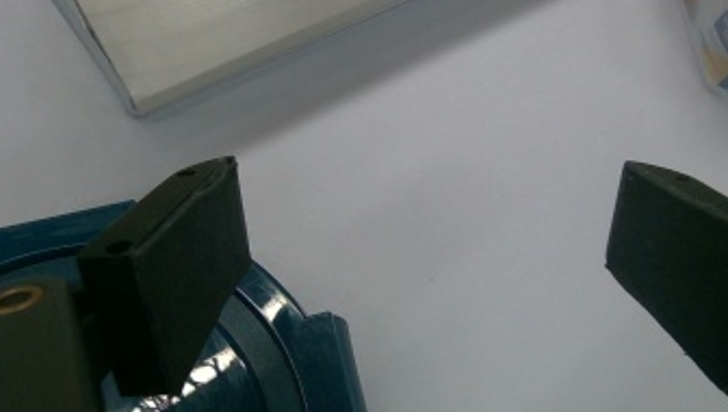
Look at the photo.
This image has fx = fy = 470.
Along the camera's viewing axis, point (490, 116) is 10 in out.
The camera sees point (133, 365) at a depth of 3 in.
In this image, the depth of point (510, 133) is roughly 10 in.
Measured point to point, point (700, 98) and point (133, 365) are 13 in apart.
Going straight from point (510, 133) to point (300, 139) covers 4 in.
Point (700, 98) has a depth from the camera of 11 in.
